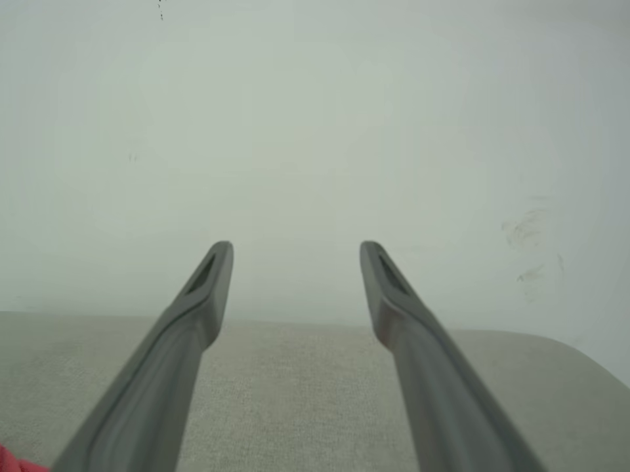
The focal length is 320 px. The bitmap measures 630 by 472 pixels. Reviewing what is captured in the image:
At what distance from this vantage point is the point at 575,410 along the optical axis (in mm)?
329

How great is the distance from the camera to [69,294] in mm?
710

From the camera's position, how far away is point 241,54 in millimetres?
547

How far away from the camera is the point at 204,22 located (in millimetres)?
538

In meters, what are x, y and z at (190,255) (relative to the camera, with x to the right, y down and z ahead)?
(-0.261, 0.039, 0.655)

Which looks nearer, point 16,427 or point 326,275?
point 16,427

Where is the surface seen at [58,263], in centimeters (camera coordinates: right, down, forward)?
(-59.6, 6.5, 69.3)

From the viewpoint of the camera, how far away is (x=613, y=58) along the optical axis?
0.51 meters

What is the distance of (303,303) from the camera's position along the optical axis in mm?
662

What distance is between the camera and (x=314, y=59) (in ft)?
1.77

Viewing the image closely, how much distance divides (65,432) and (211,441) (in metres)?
0.14

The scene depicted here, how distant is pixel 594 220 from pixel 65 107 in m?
1.01

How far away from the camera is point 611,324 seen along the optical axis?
2.043 feet

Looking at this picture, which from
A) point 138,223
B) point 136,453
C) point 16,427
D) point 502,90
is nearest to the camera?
point 136,453

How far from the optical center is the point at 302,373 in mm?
368

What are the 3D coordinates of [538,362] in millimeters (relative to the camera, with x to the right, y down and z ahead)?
(277, 157, 412)

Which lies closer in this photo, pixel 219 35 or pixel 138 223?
pixel 219 35

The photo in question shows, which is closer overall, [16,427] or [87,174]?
[16,427]

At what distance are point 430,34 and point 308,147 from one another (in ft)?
0.87

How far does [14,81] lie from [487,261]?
100.2 cm

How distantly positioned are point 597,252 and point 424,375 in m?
0.71

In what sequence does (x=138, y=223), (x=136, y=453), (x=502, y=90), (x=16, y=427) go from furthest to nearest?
(x=138, y=223) → (x=502, y=90) → (x=16, y=427) → (x=136, y=453)

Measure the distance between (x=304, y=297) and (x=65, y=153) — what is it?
0.58 metres
